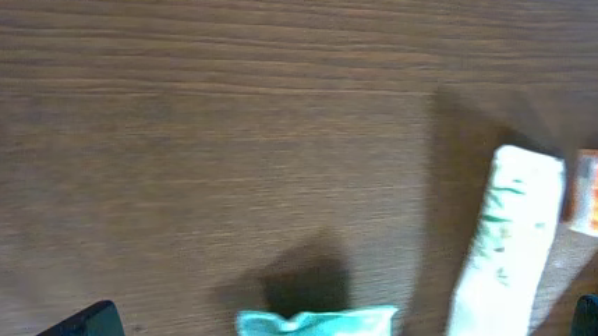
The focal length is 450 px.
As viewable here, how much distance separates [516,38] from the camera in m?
0.255

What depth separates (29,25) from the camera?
8.79 inches

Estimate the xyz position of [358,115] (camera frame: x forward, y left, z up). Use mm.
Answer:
(250, -34, 29)

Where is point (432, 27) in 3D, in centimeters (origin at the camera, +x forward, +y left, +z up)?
(24.7, -7.6, 7.9)

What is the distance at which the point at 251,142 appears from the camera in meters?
0.245

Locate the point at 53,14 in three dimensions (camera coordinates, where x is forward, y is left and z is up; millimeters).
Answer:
(224, 114, 72)

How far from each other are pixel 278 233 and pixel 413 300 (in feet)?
0.310

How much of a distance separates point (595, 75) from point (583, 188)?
72 millimetres

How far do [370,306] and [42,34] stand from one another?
22.2cm

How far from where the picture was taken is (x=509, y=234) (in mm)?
229

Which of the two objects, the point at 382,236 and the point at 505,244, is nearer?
the point at 505,244

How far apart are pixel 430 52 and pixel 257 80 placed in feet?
0.321

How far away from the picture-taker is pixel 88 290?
24.5 cm

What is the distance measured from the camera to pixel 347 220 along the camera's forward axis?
25.8 centimetres

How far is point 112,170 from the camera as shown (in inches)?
9.37

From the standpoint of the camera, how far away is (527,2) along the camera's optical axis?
252mm

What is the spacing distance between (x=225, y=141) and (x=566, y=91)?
8.20 inches

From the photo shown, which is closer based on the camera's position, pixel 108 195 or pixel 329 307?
pixel 108 195

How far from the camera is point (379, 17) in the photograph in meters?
0.243

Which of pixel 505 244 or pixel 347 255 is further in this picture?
pixel 347 255

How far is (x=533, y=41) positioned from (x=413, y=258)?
149 mm
